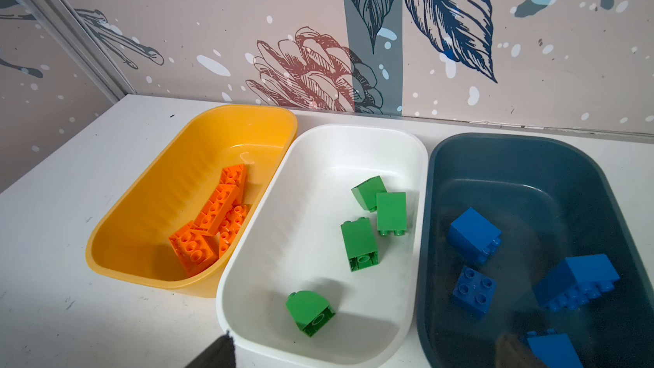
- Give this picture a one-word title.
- Sorting
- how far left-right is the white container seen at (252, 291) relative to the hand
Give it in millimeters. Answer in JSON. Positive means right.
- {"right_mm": -106}
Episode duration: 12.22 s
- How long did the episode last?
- The episode lasted 12.22 s.
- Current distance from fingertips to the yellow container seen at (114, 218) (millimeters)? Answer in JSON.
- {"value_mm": 330}
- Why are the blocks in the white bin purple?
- They're green, not purple.
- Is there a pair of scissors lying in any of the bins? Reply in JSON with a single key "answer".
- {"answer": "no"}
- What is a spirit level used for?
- A spirit level is used to check whether a surface is perfectly horizontal or vertical.
